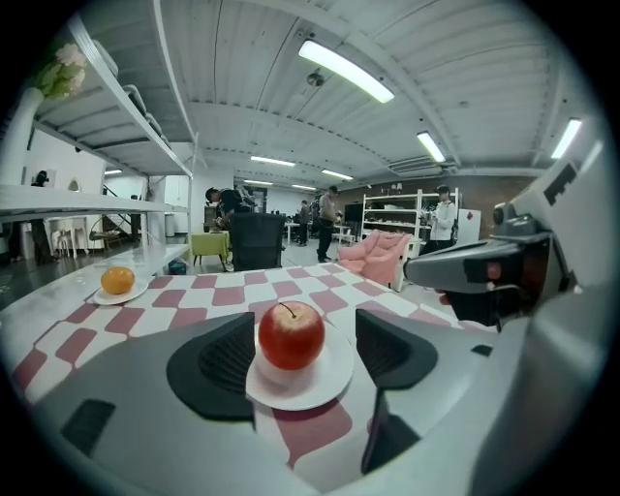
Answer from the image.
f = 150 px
the red apple @ (292, 335) z distance from camera (feet) = 0.4
range to pixel (265, 230) (feet) = 4.2
depth at pixel (368, 195) (feet) = 17.2
